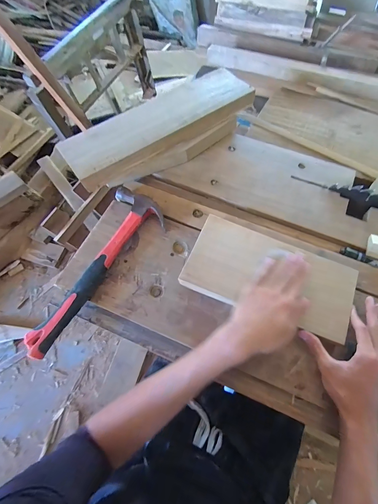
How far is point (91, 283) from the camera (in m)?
0.438
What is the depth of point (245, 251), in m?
0.413
